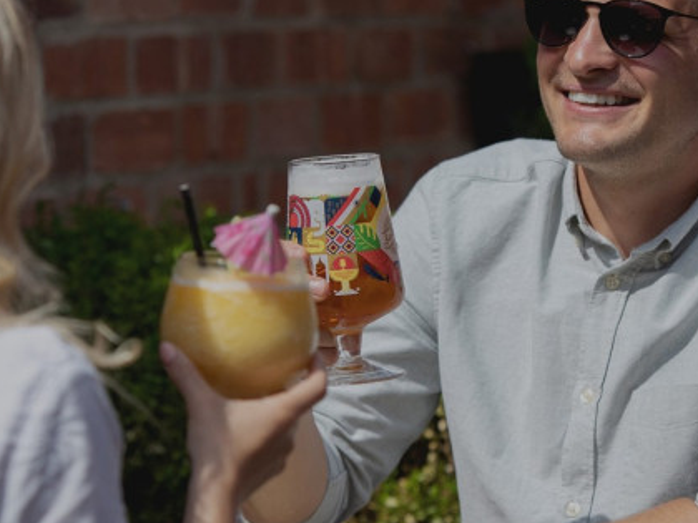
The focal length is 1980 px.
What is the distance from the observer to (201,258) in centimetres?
202

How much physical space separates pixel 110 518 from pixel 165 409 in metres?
1.89

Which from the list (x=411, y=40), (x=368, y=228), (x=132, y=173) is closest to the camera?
(x=368, y=228)

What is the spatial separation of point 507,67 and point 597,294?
101 inches

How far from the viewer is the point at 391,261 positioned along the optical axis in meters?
2.44

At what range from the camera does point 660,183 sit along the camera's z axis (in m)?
2.76

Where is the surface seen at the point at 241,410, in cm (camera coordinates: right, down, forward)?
(-10, 14, 189)

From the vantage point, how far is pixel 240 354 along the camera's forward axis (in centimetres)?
193

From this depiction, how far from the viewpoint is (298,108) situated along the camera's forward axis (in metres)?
4.74

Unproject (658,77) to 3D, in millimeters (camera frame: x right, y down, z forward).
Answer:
(427, -254, 2715)

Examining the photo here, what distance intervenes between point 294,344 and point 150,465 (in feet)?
5.64

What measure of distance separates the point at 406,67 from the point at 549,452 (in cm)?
247

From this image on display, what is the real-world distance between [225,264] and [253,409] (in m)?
0.17

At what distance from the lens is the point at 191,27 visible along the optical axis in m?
4.47

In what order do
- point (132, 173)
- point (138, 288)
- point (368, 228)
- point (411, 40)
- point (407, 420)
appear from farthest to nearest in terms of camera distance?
point (411, 40) → point (132, 173) → point (138, 288) → point (407, 420) → point (368, 228)

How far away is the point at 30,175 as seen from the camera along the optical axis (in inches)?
70.6

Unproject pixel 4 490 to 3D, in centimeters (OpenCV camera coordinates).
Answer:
(-29, 19, 168)

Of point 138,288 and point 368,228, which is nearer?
point 368,228

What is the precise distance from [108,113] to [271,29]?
0.60m

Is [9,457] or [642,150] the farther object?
[642,150]

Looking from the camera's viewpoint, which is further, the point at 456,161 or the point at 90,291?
the point at 90,291

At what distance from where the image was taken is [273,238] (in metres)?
1.99

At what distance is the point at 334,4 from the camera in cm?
486
